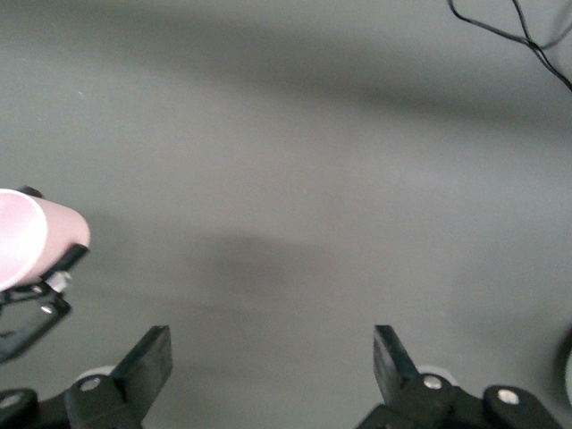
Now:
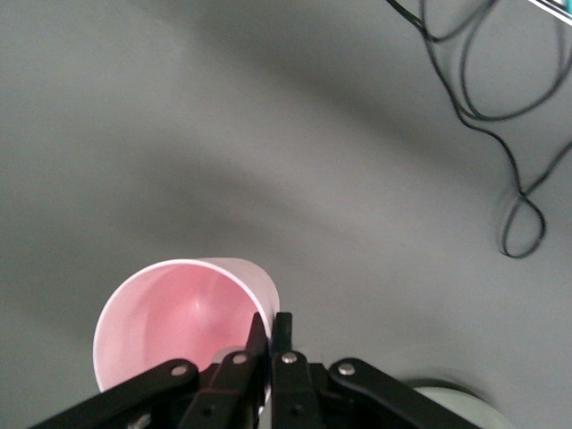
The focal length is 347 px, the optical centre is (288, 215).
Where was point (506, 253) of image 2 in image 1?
out of view
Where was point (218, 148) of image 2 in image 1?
[400, 178]
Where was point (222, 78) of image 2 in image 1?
[392, 126]
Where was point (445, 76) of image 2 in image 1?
[557, 72]
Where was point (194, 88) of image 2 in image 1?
[372, 140]
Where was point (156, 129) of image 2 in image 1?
[350, 178]
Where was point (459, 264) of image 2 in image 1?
out of view
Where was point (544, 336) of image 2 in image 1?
out of view
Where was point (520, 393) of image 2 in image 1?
out of view
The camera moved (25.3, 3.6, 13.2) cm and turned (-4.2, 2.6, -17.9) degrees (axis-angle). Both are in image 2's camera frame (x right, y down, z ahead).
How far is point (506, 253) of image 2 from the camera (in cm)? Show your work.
Same point in image 1: out of view, so can't triangulate
Estimated depth ≈ 41.9 cm
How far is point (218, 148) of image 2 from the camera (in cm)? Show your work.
Same point in image 1: (400, 178)
Lens distortion: small
Without the rotation = (400, 178) rotated by (4.2, -2.6, 17.9) degrees = (394, 187)
Disparity in x = 394 - 218 = 176 px
Pixels from centre = 394 - 288 = 106 px
Depth = (focal length × move right - pixels from centre × move ahead) / disparity = (347 × 25.3 - 106 × 13.2) / 176 = (8779.1 - 1399.2) / 176 = 7379.9 / 176 = 41.9 cm
